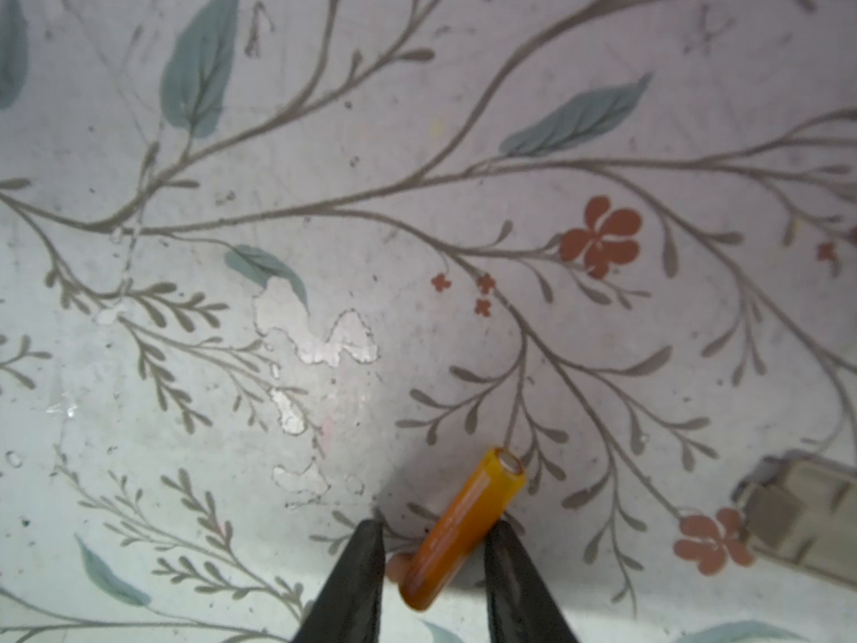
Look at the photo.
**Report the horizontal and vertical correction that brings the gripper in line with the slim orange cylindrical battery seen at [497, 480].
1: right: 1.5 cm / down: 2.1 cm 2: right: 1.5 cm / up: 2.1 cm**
2

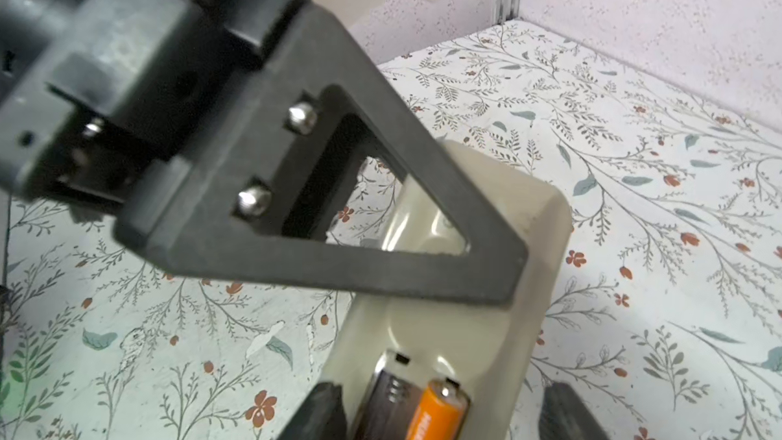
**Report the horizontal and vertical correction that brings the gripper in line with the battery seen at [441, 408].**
Right: 0.1 cm / down: 0.2 cm

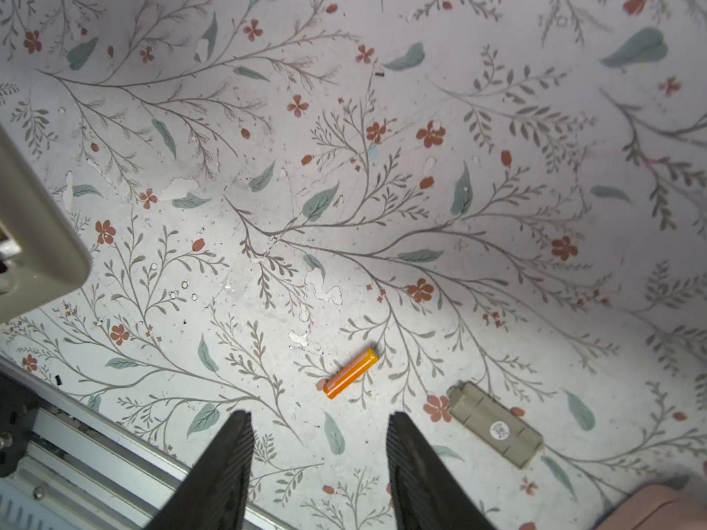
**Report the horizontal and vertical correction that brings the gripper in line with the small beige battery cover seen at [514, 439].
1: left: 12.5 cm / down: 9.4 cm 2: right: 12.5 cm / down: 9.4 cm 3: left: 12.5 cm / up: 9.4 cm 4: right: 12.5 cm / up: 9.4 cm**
2

